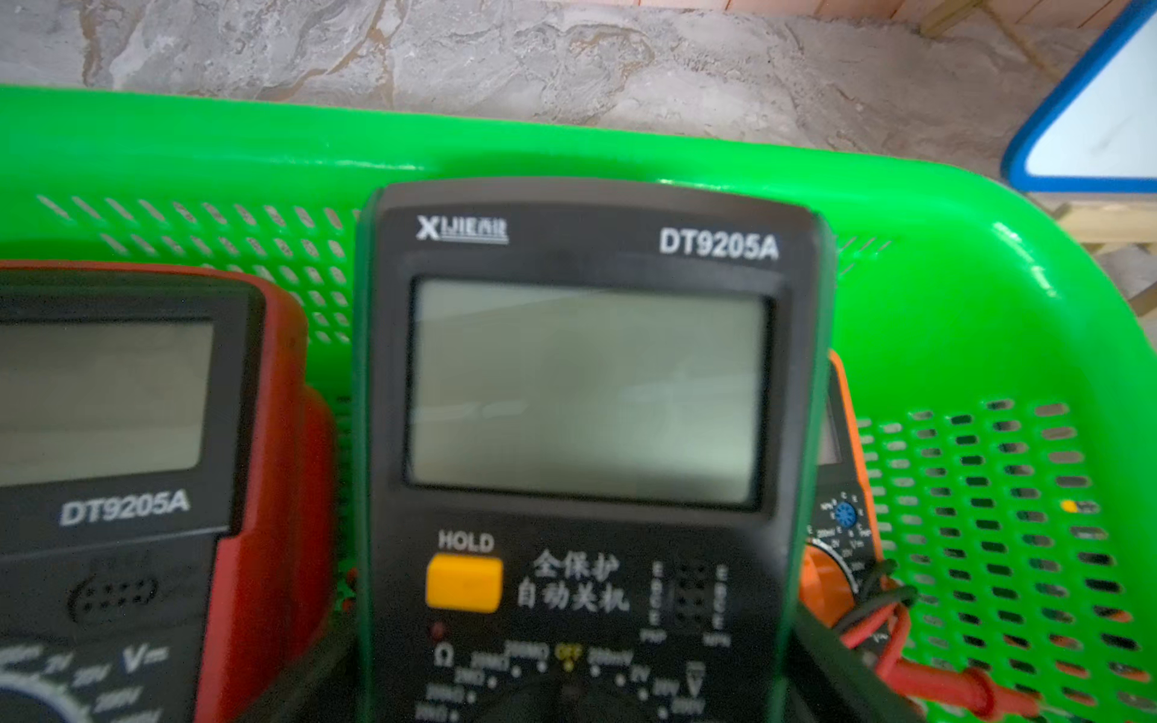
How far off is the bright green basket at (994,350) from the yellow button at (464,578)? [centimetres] 17.7 centimetres
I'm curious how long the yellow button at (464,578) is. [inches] 0.5 inches
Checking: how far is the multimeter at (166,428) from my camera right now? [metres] 0.088 metres
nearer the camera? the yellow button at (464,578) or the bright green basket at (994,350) the yellow button
